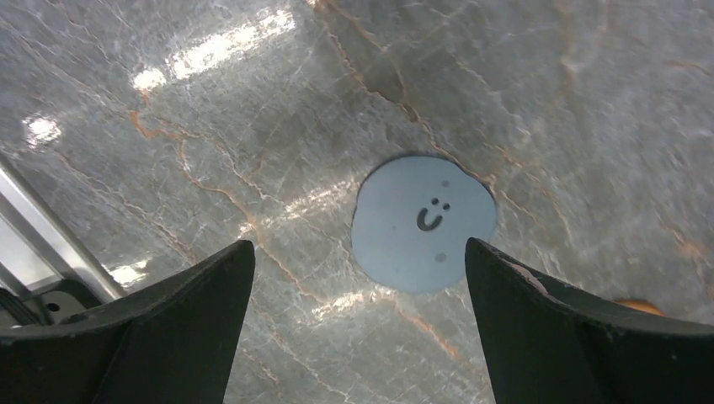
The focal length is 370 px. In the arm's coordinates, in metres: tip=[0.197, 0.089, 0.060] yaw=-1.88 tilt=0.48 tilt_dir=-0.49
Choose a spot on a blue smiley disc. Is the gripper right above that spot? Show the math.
Blue smiley disc: at (424, 204)
Where the gripper would land: (349, 199)
Gap right in the image ≈ 0.041 m
Gap up in the image ≈ -0.004 m
Image right, in the arm's axes = (cos(yaw), sin(yaw)) = (cos(-1.88), sin(-1.88)) = (-0.304, -0.953)
Image up, in the arm's axes = (-sin(yaw), cos(yaw)) = (0.953, -0.304)
Move = gap right × image right + gap up × image up = 0.041 × (-0.304, -0.953) + (-0.004) × (0.953, -0.304) = (-0.016, -0.038) m
New position = tip + move = (0.197, 0.089) + (-0.016, -0.038) = (0.181, 0.051) m
Distance to move = √((-0.016)² + (-0.038)²) = 0.041 m
Lined up (within 0.02 m)? 0.041 ≥ 0.02, so no
